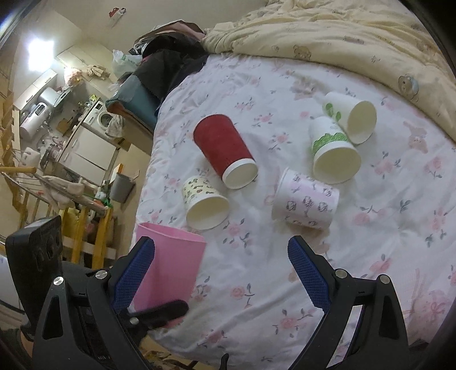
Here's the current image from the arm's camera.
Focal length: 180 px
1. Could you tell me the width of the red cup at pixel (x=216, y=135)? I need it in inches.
Close to 2.7 inches.
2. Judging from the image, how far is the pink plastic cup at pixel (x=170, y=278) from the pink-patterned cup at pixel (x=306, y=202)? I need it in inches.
6.0 inches
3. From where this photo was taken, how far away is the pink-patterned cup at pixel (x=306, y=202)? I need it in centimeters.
About 17.3 centimeters from the camera.
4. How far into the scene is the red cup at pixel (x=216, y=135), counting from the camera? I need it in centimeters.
Looks like 28.9 centimeters.
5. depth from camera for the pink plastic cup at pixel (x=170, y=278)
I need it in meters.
Around 0.122 meters.
